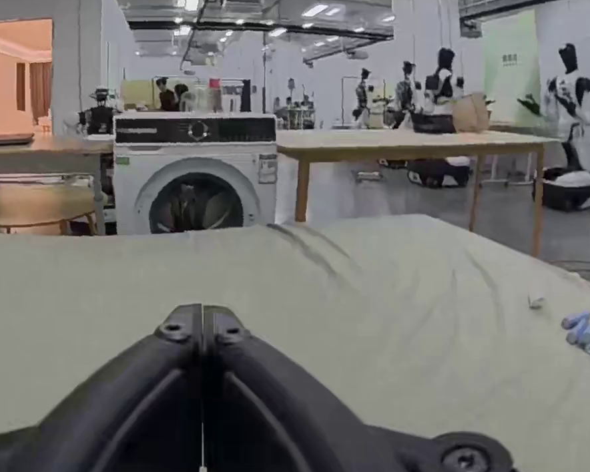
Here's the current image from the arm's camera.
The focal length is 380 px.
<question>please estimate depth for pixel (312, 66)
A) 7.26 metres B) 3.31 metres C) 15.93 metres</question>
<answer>A</answer>
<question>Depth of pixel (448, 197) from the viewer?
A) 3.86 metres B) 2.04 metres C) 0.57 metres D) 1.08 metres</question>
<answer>A</answer>
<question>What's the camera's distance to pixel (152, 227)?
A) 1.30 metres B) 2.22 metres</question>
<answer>A</answer>
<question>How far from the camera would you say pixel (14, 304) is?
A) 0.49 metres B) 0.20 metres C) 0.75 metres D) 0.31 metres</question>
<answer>A</answer>
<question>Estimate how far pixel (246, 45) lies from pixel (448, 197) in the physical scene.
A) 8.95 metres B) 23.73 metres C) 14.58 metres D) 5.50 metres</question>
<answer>D</answer>
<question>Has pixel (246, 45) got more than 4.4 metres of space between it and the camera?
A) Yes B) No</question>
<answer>A</answer>
